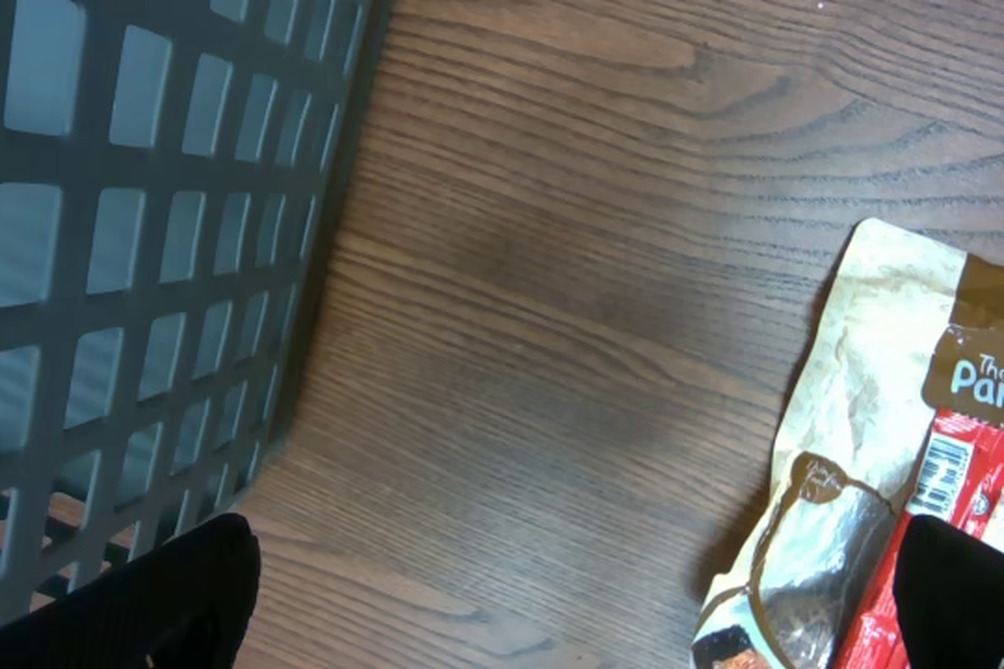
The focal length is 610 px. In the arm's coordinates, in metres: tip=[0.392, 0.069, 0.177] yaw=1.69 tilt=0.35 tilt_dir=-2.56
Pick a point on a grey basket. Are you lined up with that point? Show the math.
Grey basket: at (162, 108)
Spot straight below the gripper: (627, 352)
Gap right in the picture ≈ -0.101 m
Gap up in the picture ≈ 0.079 m
Picture right, in the arm's axes = (cos(yaw), sin(yaw)) = (cos(1.69), sin(1.69)) = (-0.119, 0.993)
Picture up, in the arm's axes = (-sin(yaw), cos(yaw)) = (-0.993, -0.119)
Move = gap right × picture right + gap up × picture up = -0.101 × (-0.119, 0.993) + 0.079 × (-0.993, -0.119) = (-0.066, -0.110) m
New position = tip + move = (0.392, 0.069) + (-0.066, -0.110) = (0.326, -0.041) m
Length of the move = √((-0.066)² + (-0.110)²) = 0.128 m
Lined up (within 0.02 m)? 0.128 ≥ 0.02, so no
